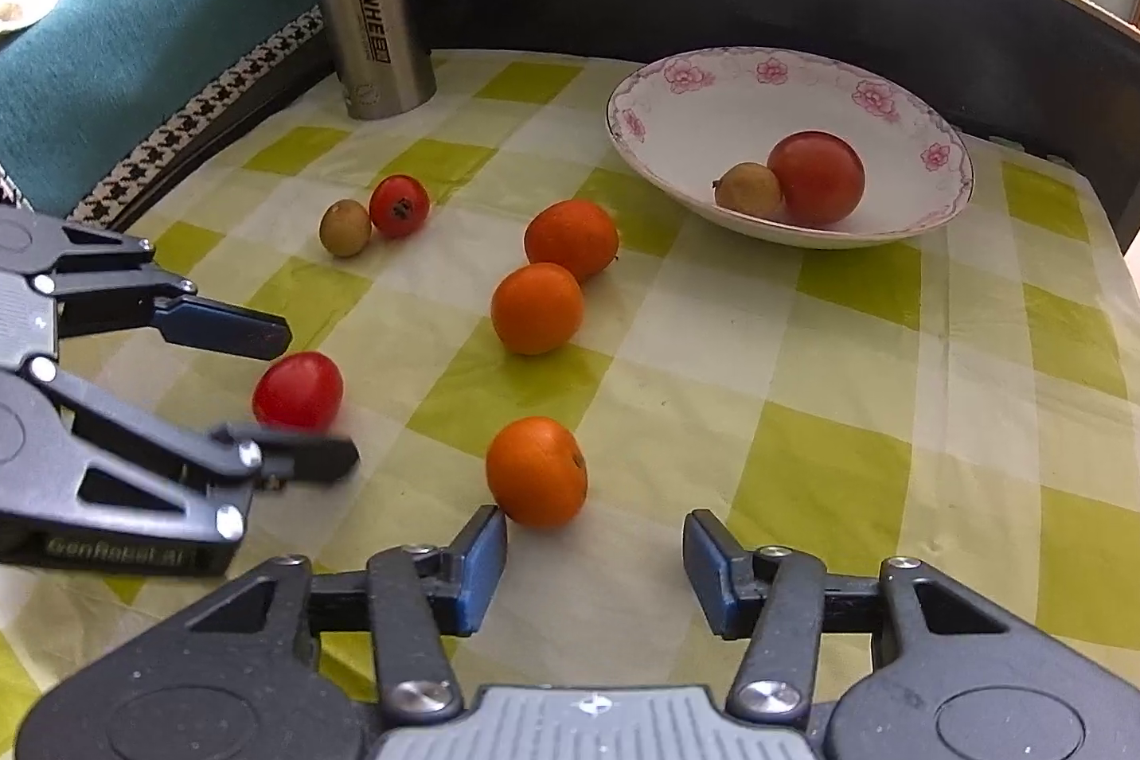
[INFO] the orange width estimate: 1.1 inches
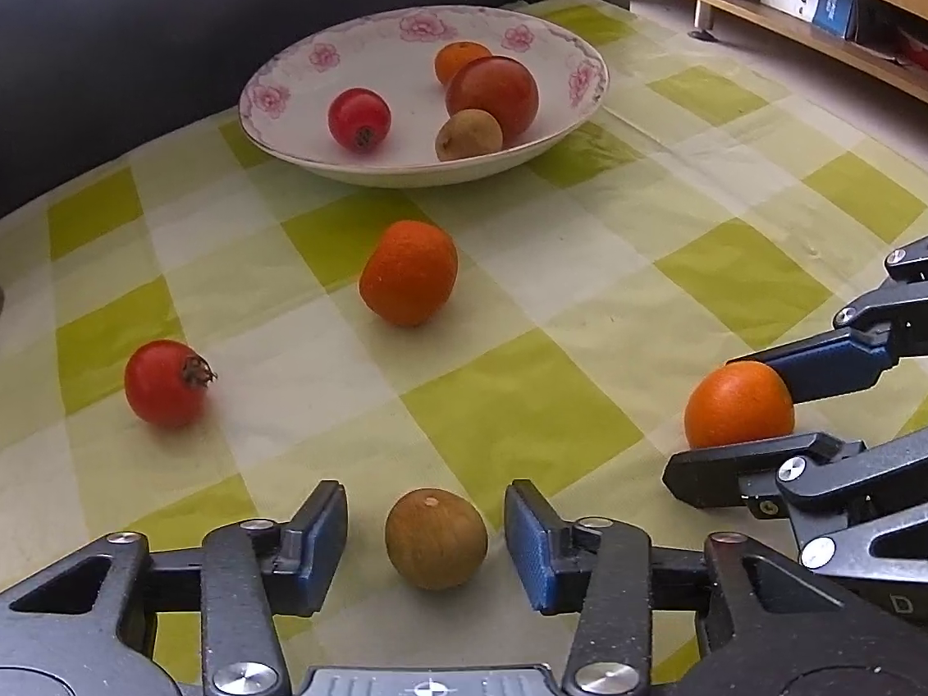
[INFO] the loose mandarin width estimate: 1.1 inches
